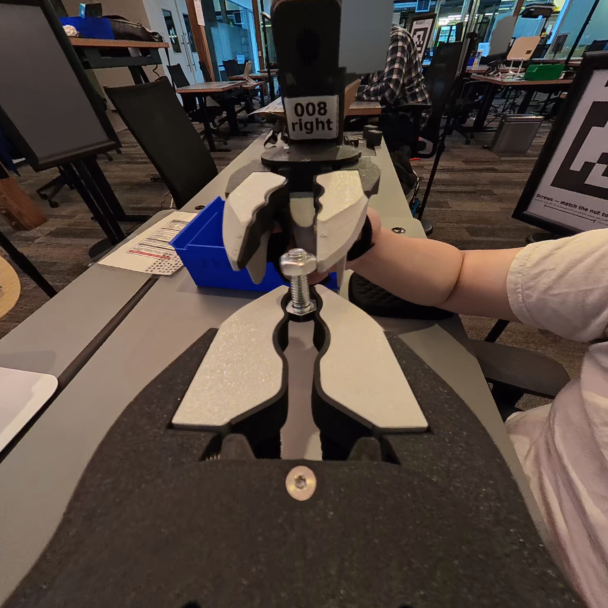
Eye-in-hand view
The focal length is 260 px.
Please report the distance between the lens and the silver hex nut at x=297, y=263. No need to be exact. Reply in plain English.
The silver hex nut at x=297, y=263 sits about 4 inches away.
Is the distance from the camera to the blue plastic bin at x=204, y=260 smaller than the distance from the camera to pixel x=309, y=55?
no
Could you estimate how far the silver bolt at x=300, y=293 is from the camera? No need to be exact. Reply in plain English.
4 inches from the camera.
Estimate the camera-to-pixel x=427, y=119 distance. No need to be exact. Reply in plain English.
About 74 inches.
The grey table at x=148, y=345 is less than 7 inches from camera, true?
no
